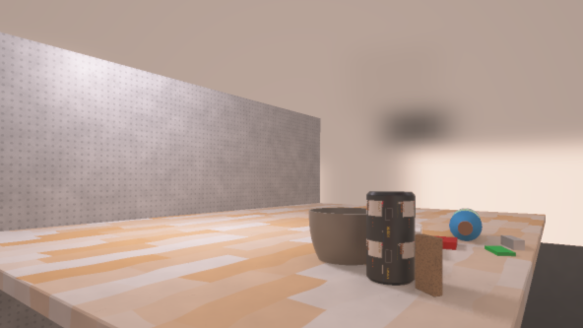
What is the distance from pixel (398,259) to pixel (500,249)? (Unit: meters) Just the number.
0.331
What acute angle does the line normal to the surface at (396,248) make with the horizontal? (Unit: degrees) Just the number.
0
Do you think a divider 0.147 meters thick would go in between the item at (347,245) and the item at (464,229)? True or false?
True
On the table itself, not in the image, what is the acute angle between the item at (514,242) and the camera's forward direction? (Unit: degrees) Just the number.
11
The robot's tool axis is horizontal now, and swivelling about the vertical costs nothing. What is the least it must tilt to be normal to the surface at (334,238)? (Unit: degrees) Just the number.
10
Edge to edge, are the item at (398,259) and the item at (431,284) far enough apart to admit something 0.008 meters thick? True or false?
True
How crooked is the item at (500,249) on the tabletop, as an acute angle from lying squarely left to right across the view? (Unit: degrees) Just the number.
80
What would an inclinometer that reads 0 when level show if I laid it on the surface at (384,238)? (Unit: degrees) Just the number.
90
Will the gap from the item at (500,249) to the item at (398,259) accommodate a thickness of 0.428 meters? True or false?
False
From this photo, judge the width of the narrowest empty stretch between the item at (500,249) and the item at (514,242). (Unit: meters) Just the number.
0.022
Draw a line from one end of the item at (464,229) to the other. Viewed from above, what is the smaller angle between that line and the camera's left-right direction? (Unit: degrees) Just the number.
63
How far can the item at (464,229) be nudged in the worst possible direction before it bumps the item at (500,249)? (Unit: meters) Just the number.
0.050
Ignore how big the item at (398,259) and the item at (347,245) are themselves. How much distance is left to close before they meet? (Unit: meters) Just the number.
0.036
